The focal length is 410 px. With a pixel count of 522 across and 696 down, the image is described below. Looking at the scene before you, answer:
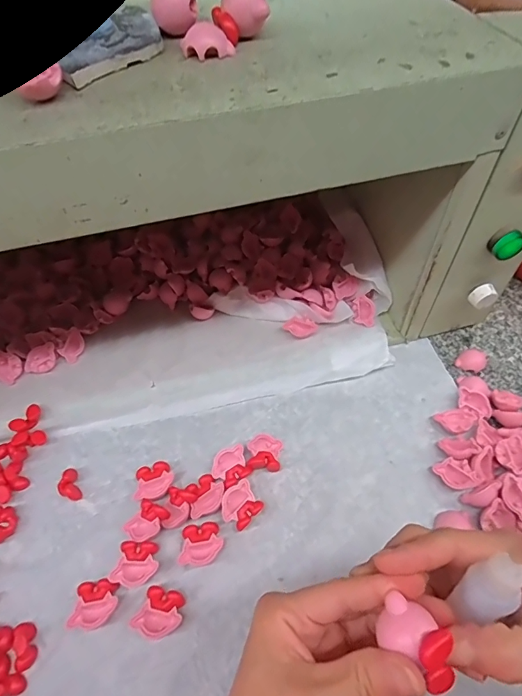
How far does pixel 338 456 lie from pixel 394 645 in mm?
219

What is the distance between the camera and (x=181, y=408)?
438 mm

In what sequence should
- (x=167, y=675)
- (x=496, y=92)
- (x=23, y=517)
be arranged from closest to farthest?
(x=496, y=92)
(x=167, y=675)
(x=23, y=517)

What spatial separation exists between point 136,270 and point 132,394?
0.540 ft

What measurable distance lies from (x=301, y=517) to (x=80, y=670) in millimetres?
206

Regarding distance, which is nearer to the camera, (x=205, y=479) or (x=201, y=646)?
(x=201, y=646)

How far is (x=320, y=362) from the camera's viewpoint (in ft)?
1.522

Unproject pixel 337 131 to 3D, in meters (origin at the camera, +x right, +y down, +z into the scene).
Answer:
(0.047, -0.134, 0.254)

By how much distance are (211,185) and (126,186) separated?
51 millimetres

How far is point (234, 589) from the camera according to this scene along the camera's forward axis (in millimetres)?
338

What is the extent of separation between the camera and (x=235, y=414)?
1.422 ft

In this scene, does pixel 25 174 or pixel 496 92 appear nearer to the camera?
pixel 25 174

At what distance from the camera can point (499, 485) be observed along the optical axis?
14.09 inches

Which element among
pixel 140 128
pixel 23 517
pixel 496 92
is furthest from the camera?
pixel 23 517

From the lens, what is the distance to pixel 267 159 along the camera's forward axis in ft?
0.826

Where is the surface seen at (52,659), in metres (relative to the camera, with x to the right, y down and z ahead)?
(-0.161, 0.240, 0.317)

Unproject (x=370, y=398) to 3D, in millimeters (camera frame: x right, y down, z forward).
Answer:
(119, 55, 446)

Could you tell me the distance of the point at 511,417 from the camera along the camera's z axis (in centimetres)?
40.7

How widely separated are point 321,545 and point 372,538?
46 mm

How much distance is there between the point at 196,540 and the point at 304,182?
299 mm

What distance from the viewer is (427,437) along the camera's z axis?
41.5 cm

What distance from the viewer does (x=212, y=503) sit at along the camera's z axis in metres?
0.370

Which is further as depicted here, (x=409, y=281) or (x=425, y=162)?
(x=409, y=281)
